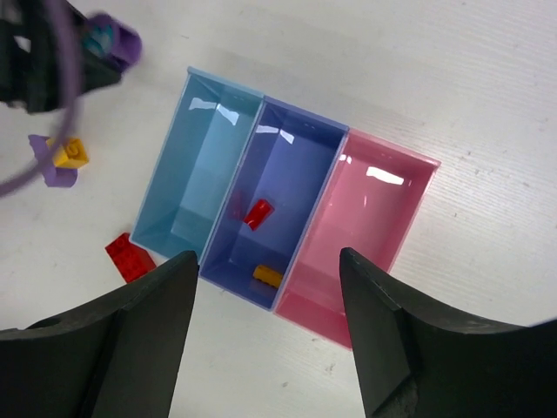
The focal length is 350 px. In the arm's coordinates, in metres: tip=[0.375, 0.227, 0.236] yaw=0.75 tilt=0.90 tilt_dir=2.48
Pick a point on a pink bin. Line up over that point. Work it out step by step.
Pink bin: at (366, 211)
Where the gripper would land: (306, 237)
Error right in the image: about 0.052 m
Error up in the image: about 0.022 m
Image right, in the arm's axes = (cos(yaw), sin(yaw)) = (cos(0.75), sin(0.75)) = (0.732, 0.682)
Image up, in the arm's axes = (-sin(yaw), cos(yaw)) = (-0.682, 0.732)
Move = error right * image right + error up * image up = 0.052 * (0.732, 0.682) + 0.022 * (-0.682, 0.732) = (0.023, 0.052) m
Goal = tip + move = (0.375, 0.227) + (0.023, 0.052) = (0.398, 0.279) m
Distance to move = sqrt(0.023^2 + 0.052^2) = 0.057 m
Lined up before the move (within 0.02 m)? 0.057 >= 0.02, so no
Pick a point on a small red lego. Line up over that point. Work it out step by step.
Small red lego: at (262, 209)
Where the gripper would land: (306, 237)
Error right in the image: about -0.050 m
Error up in the image: about 0.024 m
Image right, in the arm's axes = (cos(yaw), sin(yaw)) = (cos(0.75), sin(0.75)) = (0.732, 0.682)
Image up, in the arm's axes = (-sin(yaw), cos(yaw)) = (-0.682, 0.732)
Move = error right * image right + error up * image up = -0.050 * (0.732, 0.682) + 0.024 * (-0.682, 0.732) = (-0.053, -0.017) m
Goal = tip + move = (0.375, 0.227) + (-0.053, -0.017) = (0.322, 0.210) m
Distance to move = sqrt((-0.053)^2 + (-0.017)^2) = 0.056 m
Lined up before the move (within 0.02 m)? 0.056 >= 0.02, so no
